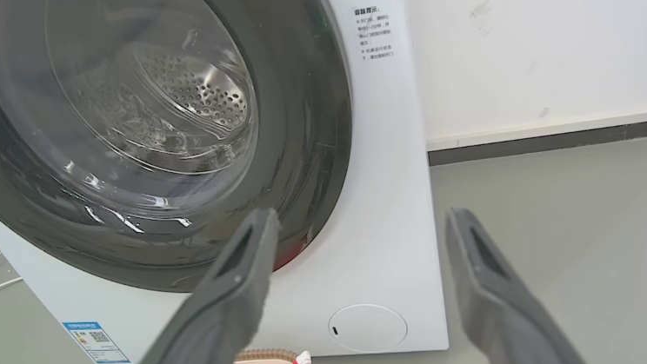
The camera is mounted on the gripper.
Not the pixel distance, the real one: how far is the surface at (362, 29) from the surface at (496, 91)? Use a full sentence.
The direct distance between the surface at (362, 29) and the surface at (496, 91) works out to 27.9 inches.

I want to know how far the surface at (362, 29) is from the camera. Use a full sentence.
In this image, the depth of the surface at (362, 29) is roughly 15.4 inches.

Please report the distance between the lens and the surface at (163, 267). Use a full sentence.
The surface at (163, 267) sits 21.7 inches from the camera.

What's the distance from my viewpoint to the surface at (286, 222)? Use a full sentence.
Along the camera's viewing axis, the surface at (286, 222) is 18.4 inches out.

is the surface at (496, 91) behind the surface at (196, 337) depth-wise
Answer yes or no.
Yes.

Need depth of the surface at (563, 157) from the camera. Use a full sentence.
The camera depth at the surface at (563, 157) is 39.9 inches.

